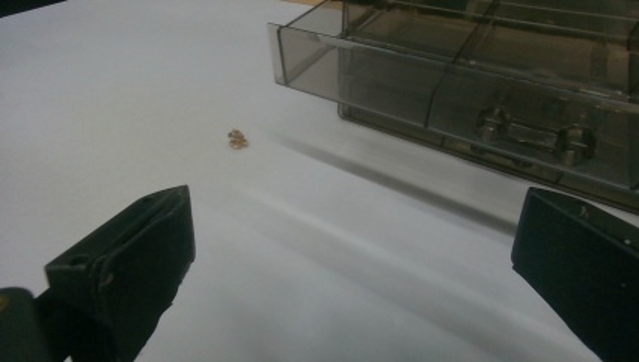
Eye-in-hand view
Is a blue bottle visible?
nope

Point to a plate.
There isn't a plate in this view.

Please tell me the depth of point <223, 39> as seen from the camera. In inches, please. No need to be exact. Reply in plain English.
The z-distance from the camera to point <223, 39> is 15 in.

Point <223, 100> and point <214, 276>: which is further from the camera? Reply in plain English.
When point <223, 100> and point <214, 276> are compared by camera distance, the farther is point <223, 100>.

